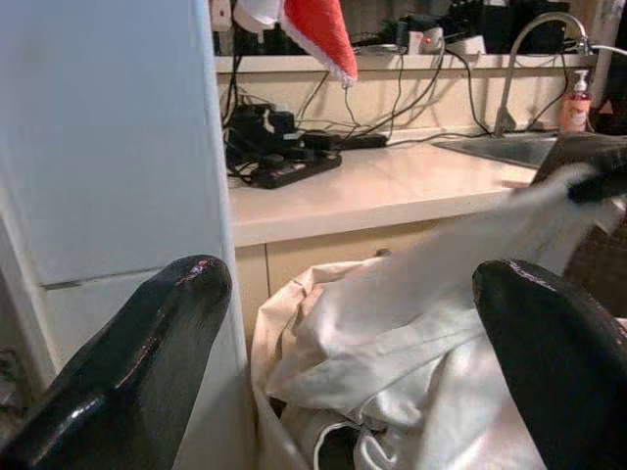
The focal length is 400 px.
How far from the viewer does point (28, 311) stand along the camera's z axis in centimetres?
25.8

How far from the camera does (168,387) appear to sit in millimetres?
69

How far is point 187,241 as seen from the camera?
291 millimetres

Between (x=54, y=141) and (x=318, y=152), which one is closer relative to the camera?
(x=54, y=141)

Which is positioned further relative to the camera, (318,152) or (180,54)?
(318,152)

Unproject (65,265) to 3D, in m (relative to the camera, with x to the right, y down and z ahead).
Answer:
(-0.169, 0.020, 0.263)

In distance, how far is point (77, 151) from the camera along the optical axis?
242mm

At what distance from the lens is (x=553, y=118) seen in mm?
1248

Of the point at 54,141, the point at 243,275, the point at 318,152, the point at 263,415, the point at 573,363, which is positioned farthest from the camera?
the point at 318,152

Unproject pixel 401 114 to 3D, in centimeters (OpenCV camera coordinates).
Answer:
(23.7, -34.5, 111.3)

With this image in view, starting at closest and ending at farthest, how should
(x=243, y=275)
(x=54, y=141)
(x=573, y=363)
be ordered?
(x=573, y=363), (x=54, y=141), (x=243, y=275)

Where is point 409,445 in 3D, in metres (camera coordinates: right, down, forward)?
(0.059, 0.133, 0.251)

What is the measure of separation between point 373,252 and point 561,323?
1.949 feet

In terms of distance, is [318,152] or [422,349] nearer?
[422,349]

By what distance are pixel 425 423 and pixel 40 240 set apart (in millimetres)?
274

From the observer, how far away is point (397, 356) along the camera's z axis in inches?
11.19

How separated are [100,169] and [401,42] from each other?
1.04 metres

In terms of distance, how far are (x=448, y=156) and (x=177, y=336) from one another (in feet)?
3.04

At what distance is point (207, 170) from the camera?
0.28m

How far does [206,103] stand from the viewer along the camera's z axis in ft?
0.85

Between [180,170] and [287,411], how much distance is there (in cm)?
20.1

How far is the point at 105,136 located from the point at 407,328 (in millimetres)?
245

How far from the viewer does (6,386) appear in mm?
273
